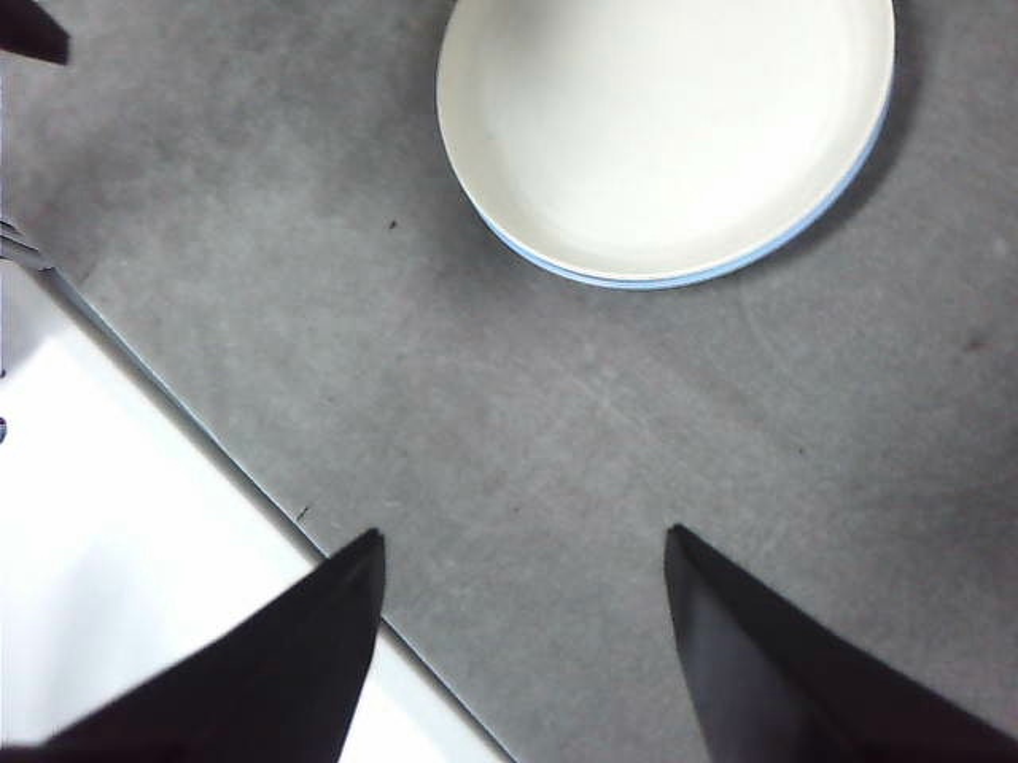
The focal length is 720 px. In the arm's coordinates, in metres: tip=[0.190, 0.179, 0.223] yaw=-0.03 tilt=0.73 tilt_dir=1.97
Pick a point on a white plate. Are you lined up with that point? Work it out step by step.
White plate: at (644, 143)
Spot straight below the gripper: (686, 575)
Offset right in the picture ≈ -0.006 m
Offset up in the picture ≈ 0.198 m
Picture right, in the arm's axes = (cos(yaw), sin(yaw)) = (cos(-0.03), sin(-0.03)) = (1.000, -0.030)
Picture up, in the arm's axes = (-sin(yaw), cos(yaw)) = (0.030, 1.000)
Move = offset right × picture right + offset up × picture up = -0.006 × (1.000, -0.030) + 0.198 × (0.030, 1.000) = (0.000, 0.198) m
Goal = tip + move = (0.190, 0.179) + (0.000, 0.198) = (0.190, 0.377) m
Distance to move = √(0.000² + 0.198²) = 0.198 m
Lined up (within 0.02 m)? 0.198 ≥ 0.02, so no
